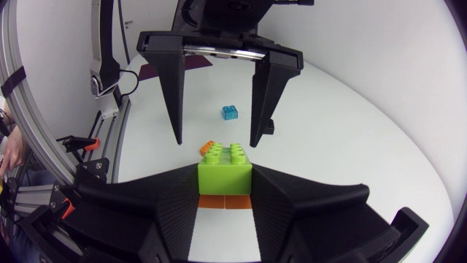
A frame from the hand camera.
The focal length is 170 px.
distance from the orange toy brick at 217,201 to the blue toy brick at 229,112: 30.1 cm.
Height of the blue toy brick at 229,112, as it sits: 2.2 cm.
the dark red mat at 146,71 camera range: 71.2 cm.
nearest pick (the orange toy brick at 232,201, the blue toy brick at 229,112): The orange toy brick.
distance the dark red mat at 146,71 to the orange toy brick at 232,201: 78.2 cm.
